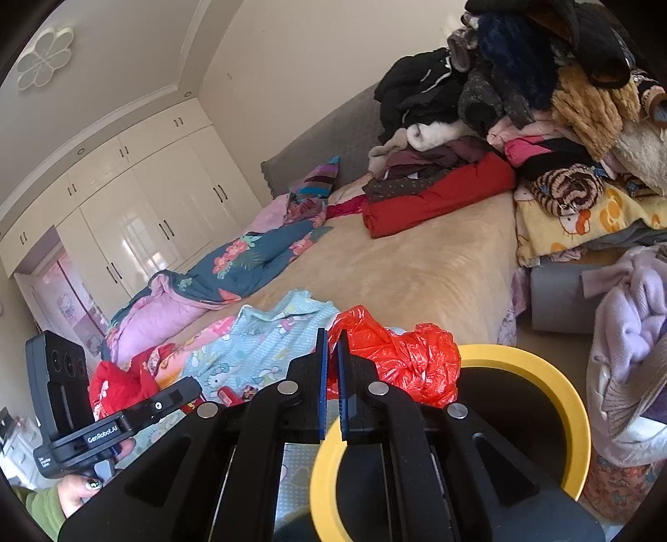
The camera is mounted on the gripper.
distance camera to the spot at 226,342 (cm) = 61.5
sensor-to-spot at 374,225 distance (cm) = 80.4
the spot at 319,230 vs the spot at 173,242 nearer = spot at 319,230
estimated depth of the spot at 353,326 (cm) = 13.7
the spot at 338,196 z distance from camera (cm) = 156.2
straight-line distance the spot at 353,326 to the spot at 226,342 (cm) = 57.7
